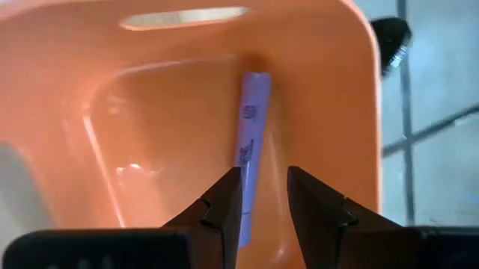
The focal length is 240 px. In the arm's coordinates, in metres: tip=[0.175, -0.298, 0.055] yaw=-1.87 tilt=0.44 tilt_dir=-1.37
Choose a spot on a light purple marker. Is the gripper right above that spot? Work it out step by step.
Light purple marker: pixel (249, 142)
Where the gripper would land: (224, 148)
Error right in the picture: about 0.012 m
Error up in the picture: about 0.006 m
Picture right, in the arm's axes = (cos(yaw), sin(yaw)) = (cos(-1.87), sin(-1.87)) = (-0.295, -0.956)
Picture up, in the arm's axes = (-sin(yaw), cos(yaw)) = (0.956, -0.295)
Move = error right * picture right + error up * picture up = 0.012 * (-0.295, -0.956) + 0.006 * (0.956, -0.295) = (0.002, -0.013) m
Target = tip + move = (0.175, -0.298) + (0.002, -0.013) = (0.177, -0.311) m
Distance to move = sqrt(0.002^2 + (-0.013)^2) = 0.013 m
Lined up (within 0.02 m)? 0.013 < 0.02, so yes
